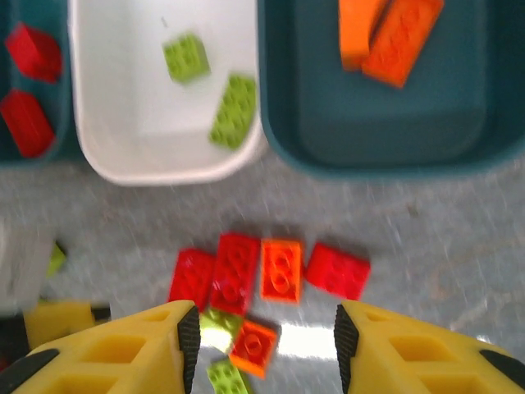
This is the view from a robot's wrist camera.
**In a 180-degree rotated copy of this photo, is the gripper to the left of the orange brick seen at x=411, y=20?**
no

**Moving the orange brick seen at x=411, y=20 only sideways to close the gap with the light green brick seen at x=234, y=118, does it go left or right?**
left

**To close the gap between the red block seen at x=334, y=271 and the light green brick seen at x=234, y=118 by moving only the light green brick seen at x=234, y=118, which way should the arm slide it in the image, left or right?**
right

